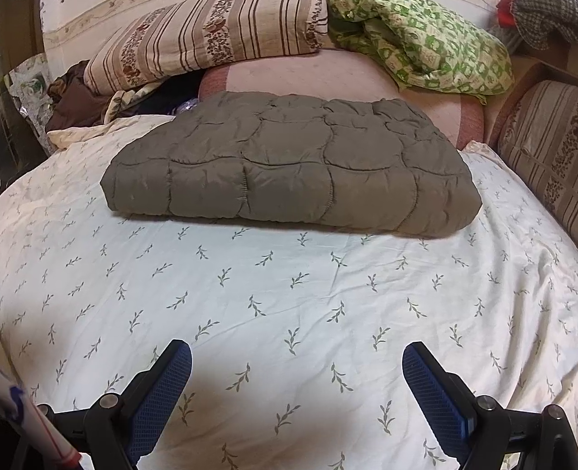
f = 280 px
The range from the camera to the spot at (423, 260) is 313 mm.
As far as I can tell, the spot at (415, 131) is 389 mm from the camera.
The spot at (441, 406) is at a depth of 70 mm.
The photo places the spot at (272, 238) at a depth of 344 mm.
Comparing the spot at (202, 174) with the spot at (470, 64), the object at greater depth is the spot at (470, 64).
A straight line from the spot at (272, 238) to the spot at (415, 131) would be 282 mm long.
